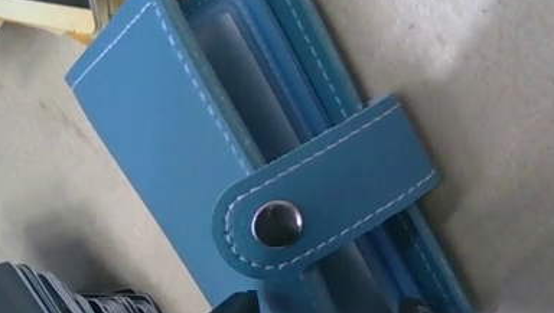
Query: Could you estimate how far the spot at pixel (110, 64) is from the camera? A rough figure will do.
Result: It's 14 cm away.
Query: How much deeper does the spot at pixel (49, 62) sit in the image than the spot at pixel (289, 5)? A rough figure will do.
Result: 7 cm, approximately.
Query: Compute the depth of the spot at pixel (51, 85) in camera coordinates. A rough figure will do.
Result: About 21 cm.
Query: distance the spot at pixel (110, 64) and the spot at pixel (289, 5)
A rough figure will do.
Result: roughly 4 cm
Query: the depth at the spot at pixel (38, 90)? A rough figure will do.
Result: Roughly 22 cm.
Query: Distance of the spot at pixel (269, 18) from the lens? A rough figure will do.
Result: Its depth is about 13 cm.
Query: I'm wondering how far the spot at pixel (51, 85) is from the spot at pixel (269, 18). A rough figure will do.
Result: Estimated: 10 cm.
Query: Find the depth of the spot at pixel (179, 264). A rough figure will do.
Result: Its depth is about 22 cm.
